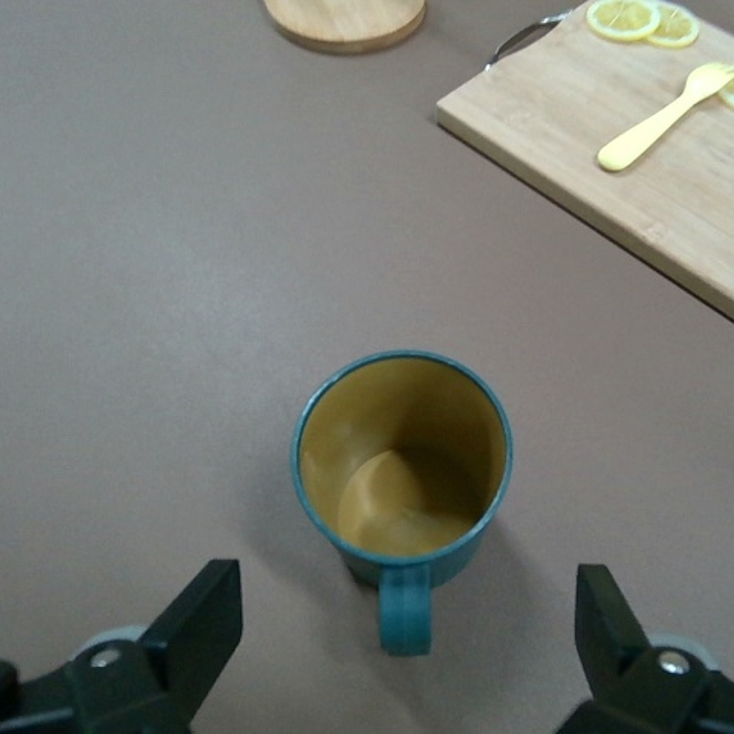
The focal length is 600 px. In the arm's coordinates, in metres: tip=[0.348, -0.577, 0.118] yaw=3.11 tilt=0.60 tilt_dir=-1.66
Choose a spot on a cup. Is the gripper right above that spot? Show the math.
Cup: pixel (402, 444)
Where the gripper would land: (412, 617)
Gap right in the picture ~ -0.008 m
Gap up in the picture ~ 0.095 m
Picture right, in the arm's axes = (cos(yaw), sin(yaw)) = (cos(3.11), sin(3.11)) = (-1.000, 0.032)
Picture up, in the arm's axes = (-sin(yaw), cos(yaw)) = (-0.032, -1.000)
Move = gap right * picture right + gap up * picture up = -0.008 * (-1.000, 0.032) + 0.095 * (-0.032, -1.000) = (0.005, -0.095) m
Goal = tip + move = (0.348, -0.577) + (0.005, -0.095) = (0.353, -0.672) m
Distance to move = sqrt(0.005**2 + (-0.095)**2) = 0.095 m
Lined up (within 0.02 m)? 0.095 >= 0.02, so no
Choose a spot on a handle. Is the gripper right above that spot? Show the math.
Handle: pixel (405, 589)
Where the gripper would land: (412, 617)
Gap right in the picture ~ -0.002 m
Gap up in the picture ~ 0.009 m
Picture right, in the arm's axes = (cos(yaw), sin(yaw)) = (cos(3.11), sin(3.11)) = (-1.000, 0.032)
Picture up, in the arm's axes = (-sin(yaw), cos(yaw)) = (-0.032, -1.000)
Move = gap right * picture right + gap up * picture up = -0.002 * (-1.000, 0.032) + 0.009 * (-0.032, -1.000) = (0.002, -0.009) m
Goal = tip + move = (0.348, -0.577) + (0.002, -0.009) = (0.350, -0.586) m
Distance to move = sqrt(0.002**2 + (-0.009)**2) = 0.009 m
Lined up (within 0.02 m)? 0.009 < 0.02, so yes
